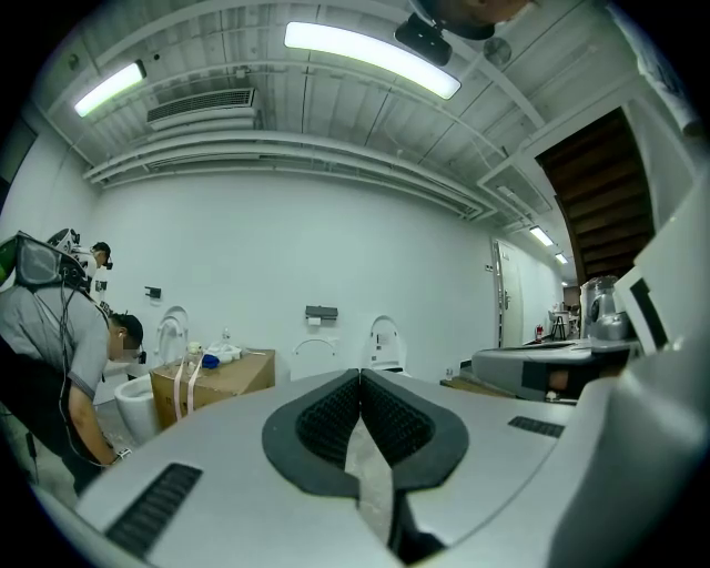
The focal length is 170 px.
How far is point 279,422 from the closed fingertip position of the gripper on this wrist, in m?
0.07

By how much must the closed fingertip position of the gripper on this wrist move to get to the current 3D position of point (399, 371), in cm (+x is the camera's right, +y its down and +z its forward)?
(39.0, 74.0, 130.6)

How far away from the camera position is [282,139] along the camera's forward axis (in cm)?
117.4

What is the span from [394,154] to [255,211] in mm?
1572

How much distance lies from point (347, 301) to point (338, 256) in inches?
17.64

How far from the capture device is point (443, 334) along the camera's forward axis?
1.87m

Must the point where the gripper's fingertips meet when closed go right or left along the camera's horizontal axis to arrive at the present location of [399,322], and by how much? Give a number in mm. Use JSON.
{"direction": "right", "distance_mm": 452}

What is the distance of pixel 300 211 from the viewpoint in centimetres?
159.1

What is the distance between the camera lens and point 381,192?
6.292 feet

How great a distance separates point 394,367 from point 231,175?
2660mm

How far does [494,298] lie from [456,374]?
1403mm

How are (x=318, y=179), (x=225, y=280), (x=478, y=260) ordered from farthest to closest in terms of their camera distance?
1. (x=478, y=260)
2. (x=318, y=179)
3. (x=225, y=280)

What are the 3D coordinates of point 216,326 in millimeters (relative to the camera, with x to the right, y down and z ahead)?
(-1254, 376, 1226)

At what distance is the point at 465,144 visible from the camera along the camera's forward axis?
1.37 metres

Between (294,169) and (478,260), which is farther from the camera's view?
(478,260)

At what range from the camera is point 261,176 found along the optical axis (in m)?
1.52

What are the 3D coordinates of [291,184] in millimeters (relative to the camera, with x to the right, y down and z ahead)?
(-714, -1098, 1603)

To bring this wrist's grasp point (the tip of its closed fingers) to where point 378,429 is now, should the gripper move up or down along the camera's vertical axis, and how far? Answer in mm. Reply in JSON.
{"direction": "down", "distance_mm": 32}

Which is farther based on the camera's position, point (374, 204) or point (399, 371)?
point (374, 204)

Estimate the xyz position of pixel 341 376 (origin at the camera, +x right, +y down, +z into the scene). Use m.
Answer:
(-0.010, 0.056, 0.095)

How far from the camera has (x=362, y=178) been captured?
1707 millimetres

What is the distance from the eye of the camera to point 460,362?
190.4 cm

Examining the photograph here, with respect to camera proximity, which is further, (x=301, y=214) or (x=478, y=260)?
(x=478, y=260)

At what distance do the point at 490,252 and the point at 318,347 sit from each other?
3.08 meters

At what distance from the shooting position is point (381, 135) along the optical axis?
1.46m

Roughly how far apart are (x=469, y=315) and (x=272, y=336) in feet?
7.95

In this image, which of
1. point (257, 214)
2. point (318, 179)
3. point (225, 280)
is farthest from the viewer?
point (318, 179)
